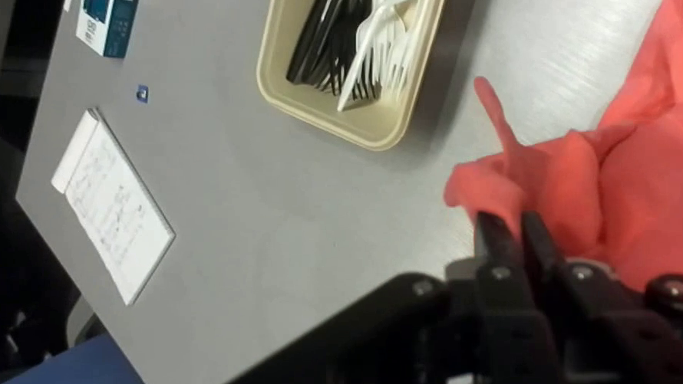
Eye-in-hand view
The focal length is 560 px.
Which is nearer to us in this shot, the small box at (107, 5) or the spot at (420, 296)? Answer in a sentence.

The spot at (420, 296) is nearer the lens.

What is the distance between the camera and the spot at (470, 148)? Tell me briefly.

41.1 cm, roughly.

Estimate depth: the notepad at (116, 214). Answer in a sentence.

Its depth is about 71.5 cm.

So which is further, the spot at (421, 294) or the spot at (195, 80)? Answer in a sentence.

The spot at (195, 80) lies farther out.

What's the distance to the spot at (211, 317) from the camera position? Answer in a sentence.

The depth is 62.3 cm.

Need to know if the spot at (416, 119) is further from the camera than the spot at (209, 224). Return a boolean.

False

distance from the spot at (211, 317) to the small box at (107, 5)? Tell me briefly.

35.8 cm or so.

